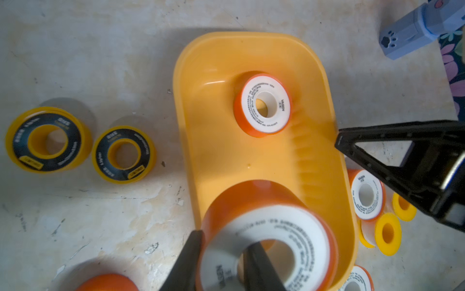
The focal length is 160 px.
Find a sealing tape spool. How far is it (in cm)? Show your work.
Pixel: (257, 211)
Opposite edges: (204, 235), (333, 235)
Size in pixels = 333 − 204 = 129 px
Actual size ≈ 6.1 cm
Distance from the camera = focal length × actual size ÷ size in pixels = 160 × 6.1 ÷ 129 = 7.6 cm
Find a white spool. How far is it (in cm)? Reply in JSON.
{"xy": [288, 224], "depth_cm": 7.2}
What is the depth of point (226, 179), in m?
0.198
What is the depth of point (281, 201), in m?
0.071
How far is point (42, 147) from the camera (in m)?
0.153
